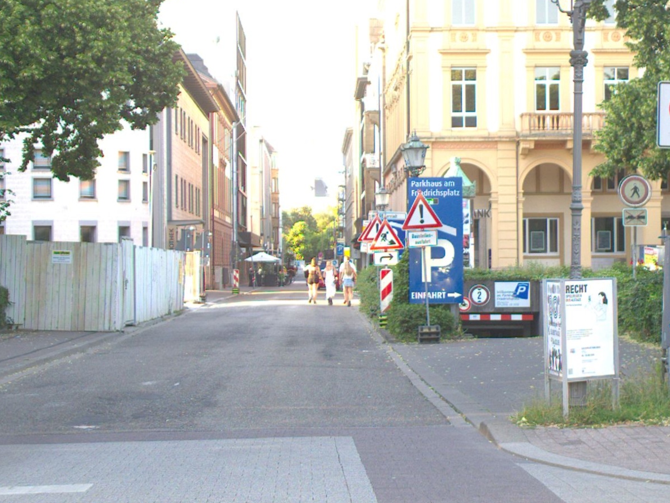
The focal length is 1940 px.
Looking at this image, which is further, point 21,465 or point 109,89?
point 109,89

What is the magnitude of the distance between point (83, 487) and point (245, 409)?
784 centimetres

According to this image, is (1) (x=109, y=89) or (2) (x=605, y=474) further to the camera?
(1) (x=109, y=89)

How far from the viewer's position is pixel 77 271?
144 feet

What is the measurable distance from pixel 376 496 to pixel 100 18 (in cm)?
2760

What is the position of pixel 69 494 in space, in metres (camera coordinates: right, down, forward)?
(-1.73, 1.57, 12.63)

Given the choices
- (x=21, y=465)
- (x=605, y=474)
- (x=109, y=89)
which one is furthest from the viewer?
(x=109, y=89)

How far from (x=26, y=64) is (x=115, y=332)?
21.8 feet

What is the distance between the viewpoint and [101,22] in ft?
127

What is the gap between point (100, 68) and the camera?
38301mm

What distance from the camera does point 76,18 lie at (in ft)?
127

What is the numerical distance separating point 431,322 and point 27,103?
915 cm

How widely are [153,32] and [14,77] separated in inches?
153

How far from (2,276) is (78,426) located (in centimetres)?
2536

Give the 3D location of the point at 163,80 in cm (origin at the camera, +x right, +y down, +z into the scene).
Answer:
(-376, -372, 4256)

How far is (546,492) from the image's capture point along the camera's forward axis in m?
12.4

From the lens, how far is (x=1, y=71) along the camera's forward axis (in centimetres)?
3716

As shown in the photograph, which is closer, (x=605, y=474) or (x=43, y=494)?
(x=43, y=494)

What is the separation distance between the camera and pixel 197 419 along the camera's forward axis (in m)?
19.4

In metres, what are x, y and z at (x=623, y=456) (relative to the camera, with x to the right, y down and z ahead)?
(2.20, 1.55, 14.72)

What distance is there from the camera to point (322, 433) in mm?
17303

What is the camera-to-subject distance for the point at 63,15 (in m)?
39.2

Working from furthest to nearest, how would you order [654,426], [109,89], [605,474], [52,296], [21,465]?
1. [109,89]
2. [52,296]
3. [654,426]
4. [21,465]
5. [605,474]
